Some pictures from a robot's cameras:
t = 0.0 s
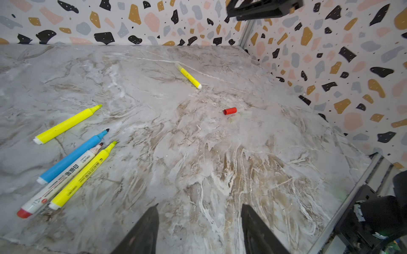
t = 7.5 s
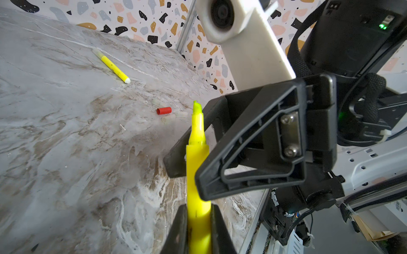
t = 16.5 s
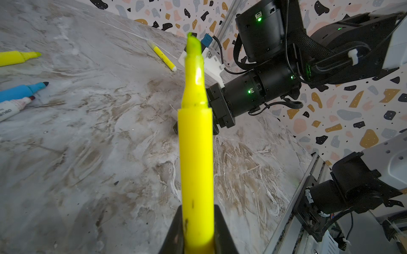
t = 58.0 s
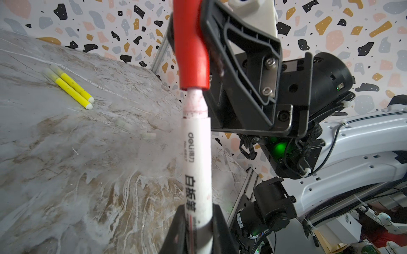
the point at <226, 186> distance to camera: 47.0 cm
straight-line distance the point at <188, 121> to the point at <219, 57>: 3.5 cm
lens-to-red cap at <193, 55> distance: 6.6 cm
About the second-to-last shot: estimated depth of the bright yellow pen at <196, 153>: 5.6 cm
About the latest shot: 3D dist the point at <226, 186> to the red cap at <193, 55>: 45.8 cm
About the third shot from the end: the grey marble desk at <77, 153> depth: 22.1 cm
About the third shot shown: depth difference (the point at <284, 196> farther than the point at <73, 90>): 10.6 cm
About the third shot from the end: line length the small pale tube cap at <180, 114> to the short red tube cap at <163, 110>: 6.0 cm
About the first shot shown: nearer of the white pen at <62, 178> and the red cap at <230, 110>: The white pen
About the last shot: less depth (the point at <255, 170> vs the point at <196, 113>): The point at <196, 113>
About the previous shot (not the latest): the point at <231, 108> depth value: 23.2 cm
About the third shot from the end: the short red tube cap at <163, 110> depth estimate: 37.3 cm
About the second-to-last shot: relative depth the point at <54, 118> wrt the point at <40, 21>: -9.1 cm
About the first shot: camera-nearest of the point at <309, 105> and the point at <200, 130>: The point at <200, 130>
